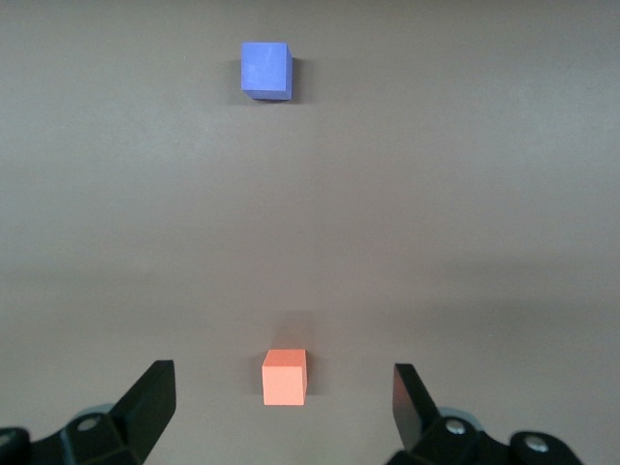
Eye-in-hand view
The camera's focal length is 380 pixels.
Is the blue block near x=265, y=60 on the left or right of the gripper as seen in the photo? Left.
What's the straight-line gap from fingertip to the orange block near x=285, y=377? Roughly 41.7 centimetres.
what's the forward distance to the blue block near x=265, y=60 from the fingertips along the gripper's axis Roughly 34.9 centimetres.
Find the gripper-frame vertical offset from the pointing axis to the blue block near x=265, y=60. 24.5 centimetres up.
